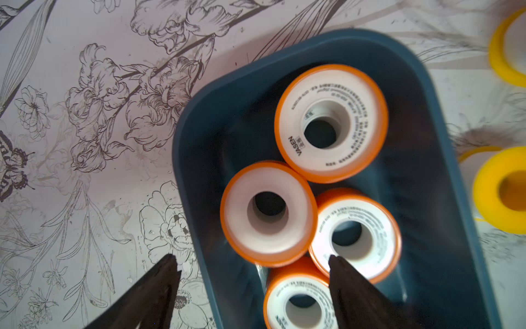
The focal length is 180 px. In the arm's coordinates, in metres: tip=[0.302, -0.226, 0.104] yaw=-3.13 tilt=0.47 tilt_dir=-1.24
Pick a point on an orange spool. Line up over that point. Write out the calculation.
Orange spool: pixel (355, 236)
Going straight down, the gripper lands at: (263, 232)
Offset right in the picture ~ 0.078 m
Offset up in the picture ~ -0.014 m
Picture right, in the arm's axes = (cos(yaw), sin(yaw)) = (cos(-3.13), sin(-3.13)) = (-1.000, -0.012)
Picture up, in the arm's axes = (-sin(yaw), cos(yaw)) = (0.012, -1.000)
Move = offset right * picture right + offset up * picture up = 0.078 * (-1.000, -0.012) + (-0.014) * (0.012, -1.000) = (-0.078, 0.013) m
Goal = tip + move = (0.302, -0.226) + (-0.078, 0.013) = (0.224, -0.213) m
Distance to move = sqrt((-0.078)**2 + 0.013**2) = 0.079 m
Already lined up (within 0.02 m)? 0.079 >= 0.02, so no
